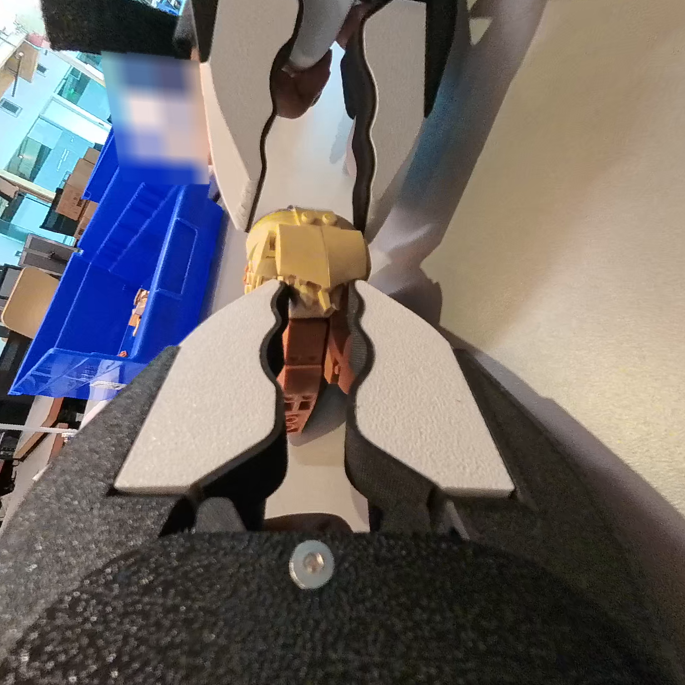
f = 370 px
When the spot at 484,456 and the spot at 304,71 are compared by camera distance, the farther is the spot at 304,71.
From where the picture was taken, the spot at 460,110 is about 17.5 cm away.
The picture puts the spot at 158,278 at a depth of 30.1 cm.
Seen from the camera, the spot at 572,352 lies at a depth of 11.5 cm.
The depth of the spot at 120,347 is 52.1 cm.
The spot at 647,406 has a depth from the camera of 10.1 cm.
